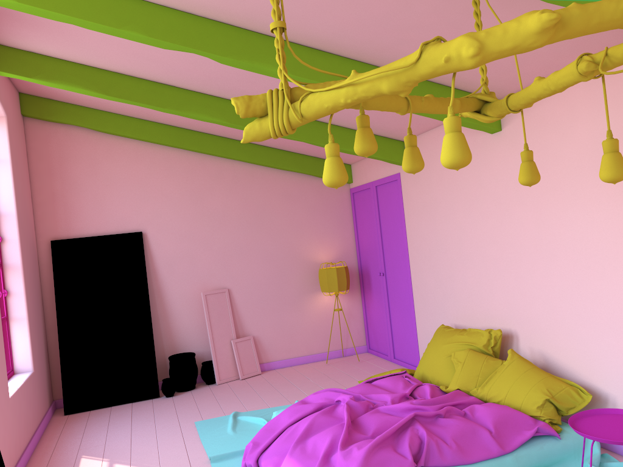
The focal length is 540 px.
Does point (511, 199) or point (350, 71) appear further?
point (511, 199)

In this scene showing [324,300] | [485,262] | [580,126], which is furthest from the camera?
[324,300]

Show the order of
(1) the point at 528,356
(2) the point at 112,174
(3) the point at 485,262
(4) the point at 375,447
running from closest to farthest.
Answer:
(4) the point at 375,447, (1) the point at 528,356, (3) the point at 485,262, (2) the point at 112,174

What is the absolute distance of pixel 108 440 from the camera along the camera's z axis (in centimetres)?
558

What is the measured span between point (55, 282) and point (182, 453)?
3211 millimetres

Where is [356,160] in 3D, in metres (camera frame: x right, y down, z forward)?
(0.66, -1.18, 7.98)

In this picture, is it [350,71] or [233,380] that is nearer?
[350,71]

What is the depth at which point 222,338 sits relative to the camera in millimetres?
7570

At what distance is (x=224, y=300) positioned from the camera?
7713 mm

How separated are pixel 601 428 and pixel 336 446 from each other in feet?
5.77

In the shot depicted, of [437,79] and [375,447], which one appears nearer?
[375,447]

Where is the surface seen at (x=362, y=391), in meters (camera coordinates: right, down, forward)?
(0.47, 1.41, 4.98)

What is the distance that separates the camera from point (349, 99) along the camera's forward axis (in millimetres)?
1961

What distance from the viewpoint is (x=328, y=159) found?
210 centimetres

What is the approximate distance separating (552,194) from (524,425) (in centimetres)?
184

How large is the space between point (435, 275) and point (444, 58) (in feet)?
15.8

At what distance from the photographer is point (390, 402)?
4.55 m

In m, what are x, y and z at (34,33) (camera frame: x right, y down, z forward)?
(-2.53, -1.88, 4.93)

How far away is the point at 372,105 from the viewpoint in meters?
2.36

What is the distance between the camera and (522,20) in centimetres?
160

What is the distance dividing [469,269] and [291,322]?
327cm

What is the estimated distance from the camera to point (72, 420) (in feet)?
21.1

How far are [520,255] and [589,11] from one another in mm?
3545
